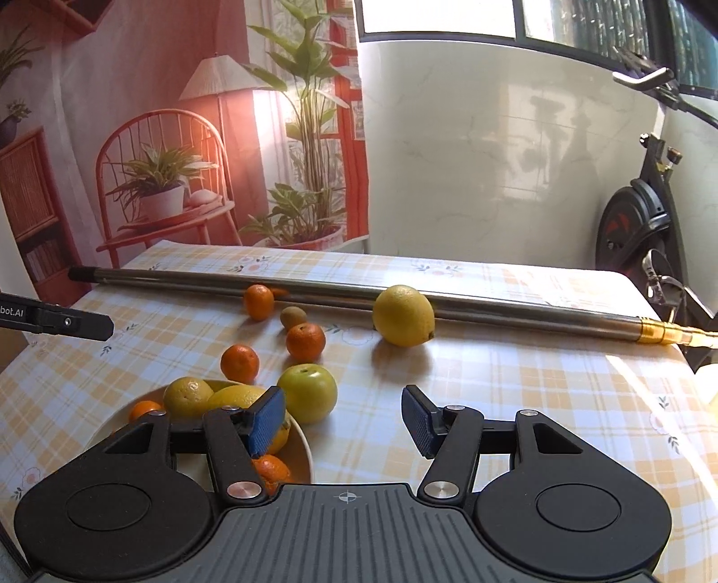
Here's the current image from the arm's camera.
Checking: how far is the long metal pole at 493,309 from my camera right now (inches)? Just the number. 12.8
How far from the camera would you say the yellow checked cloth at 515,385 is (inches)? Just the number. 10.5
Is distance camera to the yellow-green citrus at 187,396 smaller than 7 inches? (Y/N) N
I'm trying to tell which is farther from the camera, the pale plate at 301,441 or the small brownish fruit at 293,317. small brownish fruit
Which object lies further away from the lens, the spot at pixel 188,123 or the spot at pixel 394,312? spot at pixel 188,123
